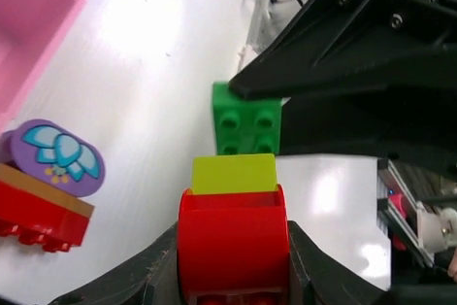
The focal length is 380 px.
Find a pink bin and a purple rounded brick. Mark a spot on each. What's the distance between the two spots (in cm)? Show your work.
Pink bin: at (12, 2), depth ≈ 22.9 cm
Purple rounded brick: at (42, 149), depth ≈ 23.2 cm
Difference across the image ≈ 9.1 cm
Depth difference = 23.2 − 22.9 = 0.3 cm
Straight-line distance = √(difference across the image² + depth difference²) = √(9.1² + 0.3²) = 9.1 cm
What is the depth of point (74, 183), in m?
0.25
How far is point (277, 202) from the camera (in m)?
0.13
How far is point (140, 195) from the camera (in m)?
0.33
